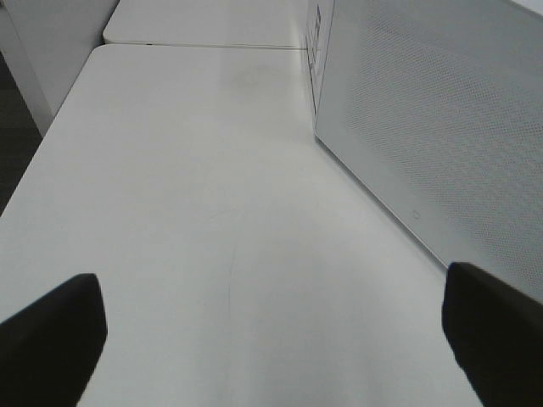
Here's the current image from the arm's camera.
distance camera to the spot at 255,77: 0.640 m
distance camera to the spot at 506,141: 0.305 m
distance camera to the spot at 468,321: 0.107 m
